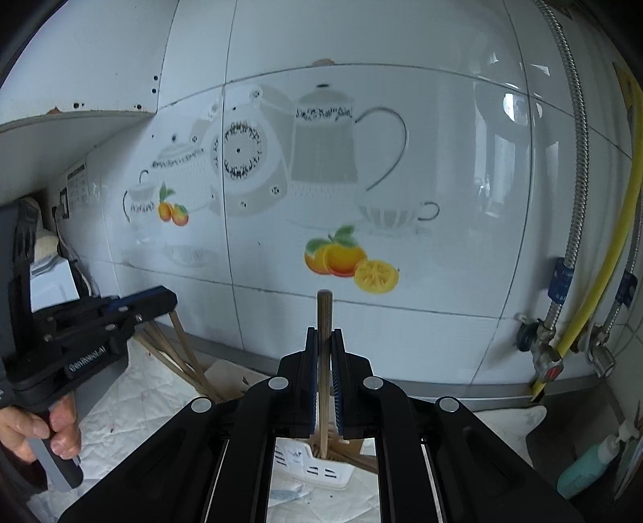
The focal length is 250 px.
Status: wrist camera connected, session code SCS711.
So how far away from us is the surface at column 453, row 256 in this picture? (Unit: inches)
8.7 inches
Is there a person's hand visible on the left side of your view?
Yes, a hand is visible at the left, holding a black device.
For this image, determine the depth of the basket @ column 318, row 467. (Unit: inches)
8.3 inches
Which is further into the scene, the surface at column 300, row 263 or the surface at column 357, row 166?
The surface at column 300, row 263
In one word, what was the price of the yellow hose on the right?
Unknown
Estimate the extra distance from the camera to the surface at column 165, row 278 compared with the surface at column 446, row 83. (Unit: inches)
7.2 inches
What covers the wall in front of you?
The wall is covered with glossy white tiles, some with printed kitchen-themed pictures.
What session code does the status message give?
The session code is SCS711.
